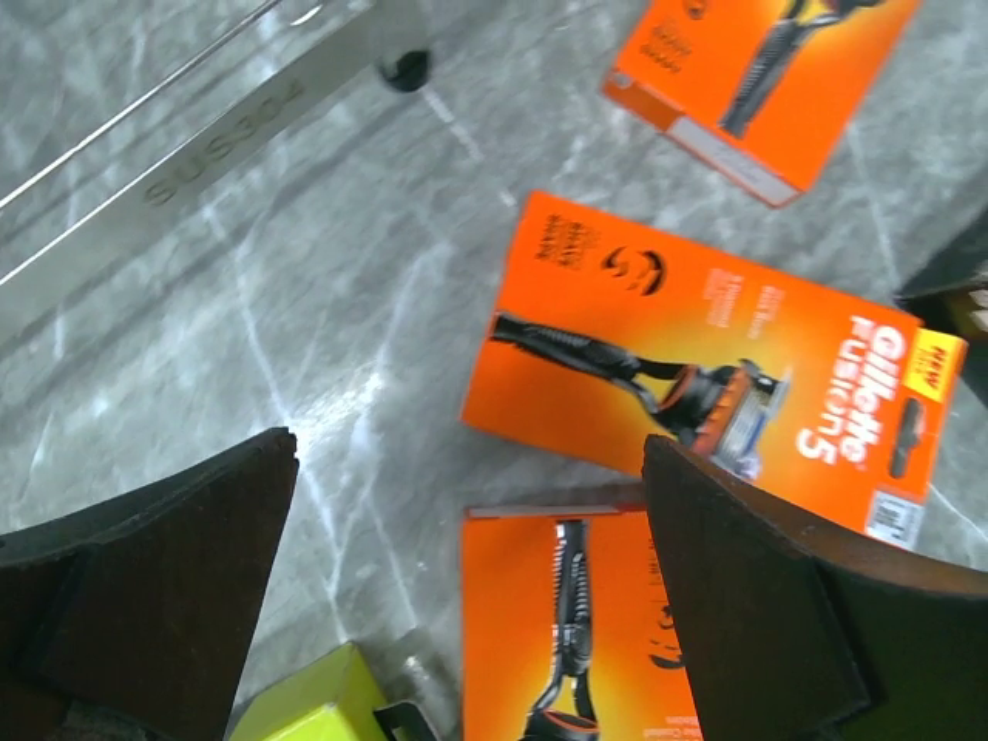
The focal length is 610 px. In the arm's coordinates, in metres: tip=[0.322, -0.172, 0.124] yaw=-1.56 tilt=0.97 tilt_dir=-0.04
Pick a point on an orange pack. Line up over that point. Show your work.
Orange pack: at (633, 332)
Going straight down, the gripper lands at: (458, 438)
Error right in the picture ≈ 0.069 m
Error up in the picture ≈ 0.044 m
Picture right, in the arm's axes = (cos(yaw), sin(yaw)) = (cos(-1.56), sin(-1.56)) = (0.011, -1.000)
Picture up, in the arm's axes = (-sin(yaw), cos(yaw)) = (1.000, 0.011)
Move = error right × picture right + error up × picture up = 0.069 × (0.011, -1.000) + 0.044 × (1.000, 0.011) = (0.045, -0.069) m
New position = tip + move = (0.322, -0.172) + (0.045, -0.069) = (0.367, -0.241) m
Length of the move = √(0.045² + (-0.069)²) = 0.082 m
Lined up already (within 0.02 m)? 0.082 ≥ 0.02, so no
